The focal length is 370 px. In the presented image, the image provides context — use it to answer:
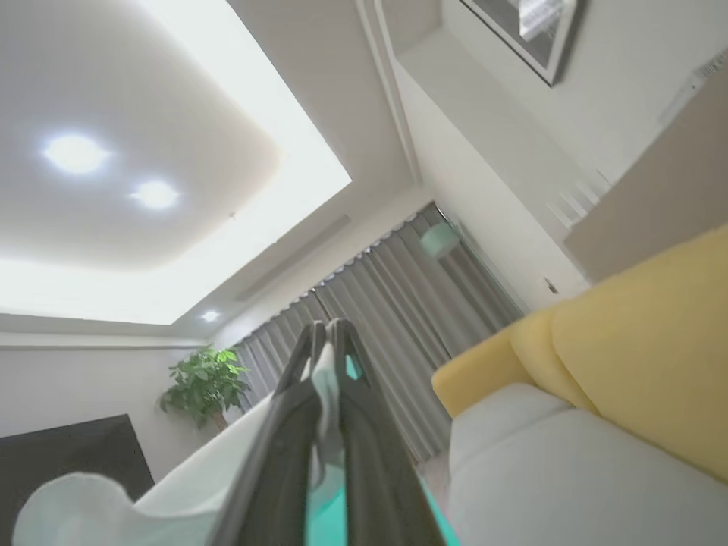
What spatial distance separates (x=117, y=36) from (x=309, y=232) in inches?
86.85

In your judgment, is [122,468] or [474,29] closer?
[474,29]

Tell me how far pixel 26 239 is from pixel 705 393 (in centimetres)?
289.4

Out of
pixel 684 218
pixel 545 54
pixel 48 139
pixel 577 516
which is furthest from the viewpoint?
pixel 48 139

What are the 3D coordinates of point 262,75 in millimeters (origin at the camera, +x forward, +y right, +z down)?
(2040, -545, -1057)

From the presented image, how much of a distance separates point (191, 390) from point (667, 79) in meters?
3.444

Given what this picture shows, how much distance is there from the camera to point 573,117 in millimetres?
1532

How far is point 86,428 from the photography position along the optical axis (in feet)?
7.371

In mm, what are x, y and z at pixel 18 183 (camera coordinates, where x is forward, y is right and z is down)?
(1732, -1744, -465)

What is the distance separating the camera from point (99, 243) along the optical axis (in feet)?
7.712

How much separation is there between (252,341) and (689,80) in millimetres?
3901

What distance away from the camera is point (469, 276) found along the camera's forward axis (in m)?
3.590

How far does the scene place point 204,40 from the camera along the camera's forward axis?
171.7 centimetres

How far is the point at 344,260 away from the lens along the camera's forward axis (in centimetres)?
385.8

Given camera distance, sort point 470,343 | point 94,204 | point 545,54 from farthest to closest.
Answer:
1. point 470,343
2. point 94,204
3. point 545,54

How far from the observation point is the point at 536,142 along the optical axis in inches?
69.68

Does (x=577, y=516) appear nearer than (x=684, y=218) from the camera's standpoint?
Yes

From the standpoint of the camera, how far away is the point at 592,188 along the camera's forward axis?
5.394 feet

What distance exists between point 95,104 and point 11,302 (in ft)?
5.346

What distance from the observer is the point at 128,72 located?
1636 millimetres

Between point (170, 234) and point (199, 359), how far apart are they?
4.042 feet

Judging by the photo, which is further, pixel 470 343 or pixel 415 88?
pixel 470 343

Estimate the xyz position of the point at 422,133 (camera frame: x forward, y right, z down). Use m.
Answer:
(2.568, 0.371, -0.902)
